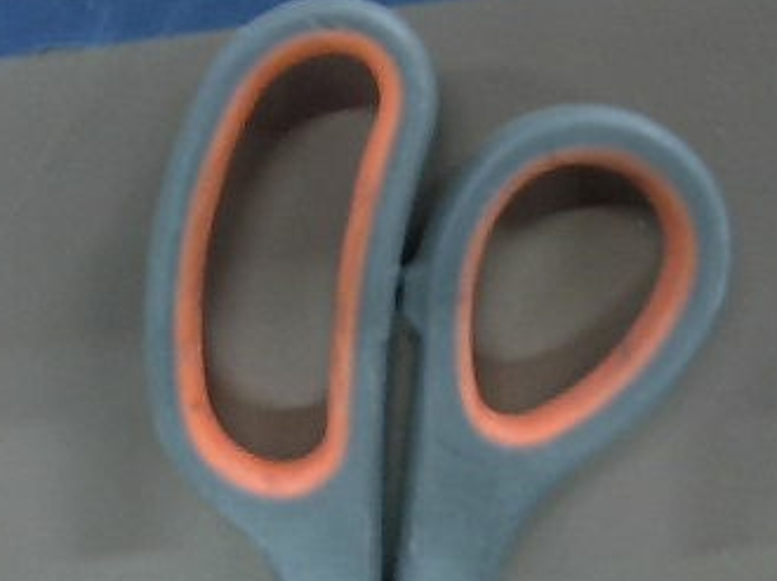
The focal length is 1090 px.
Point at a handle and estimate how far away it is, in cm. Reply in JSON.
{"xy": [307, 511], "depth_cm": 15.3}
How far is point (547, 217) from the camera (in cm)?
15.8
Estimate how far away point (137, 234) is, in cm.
15.8
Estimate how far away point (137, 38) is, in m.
0.15
